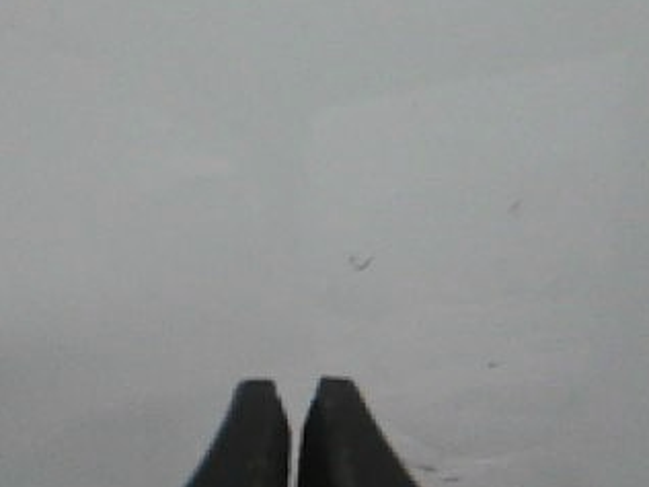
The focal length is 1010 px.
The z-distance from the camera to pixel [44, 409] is 8 inches.
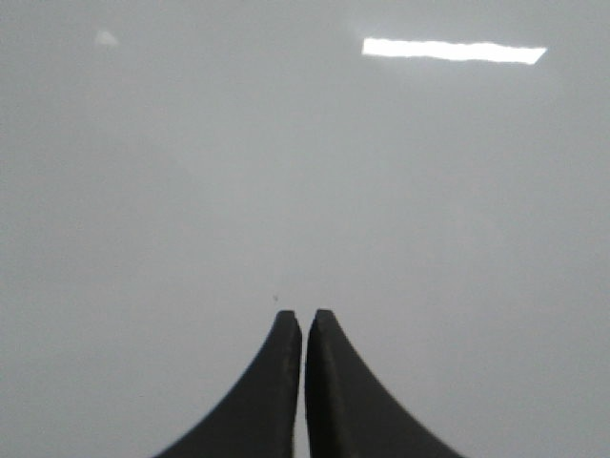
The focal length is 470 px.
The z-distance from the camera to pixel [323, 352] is 4 inches.
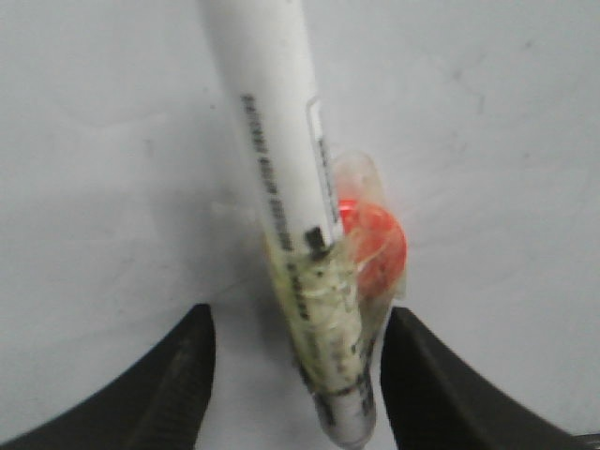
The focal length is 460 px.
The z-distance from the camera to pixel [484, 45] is 4 inches.
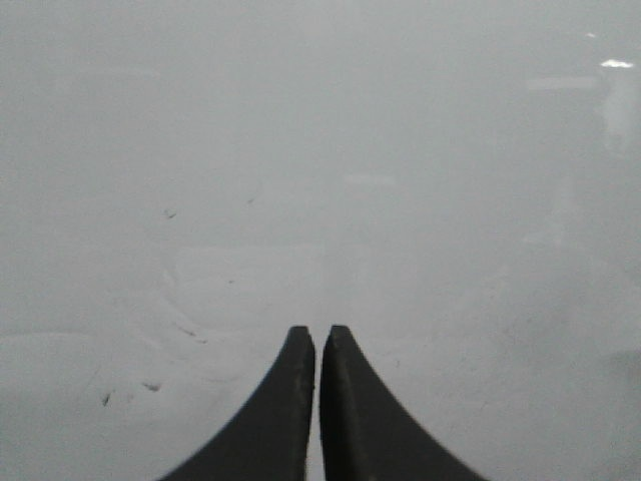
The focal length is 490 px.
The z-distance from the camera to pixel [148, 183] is 7 inches.
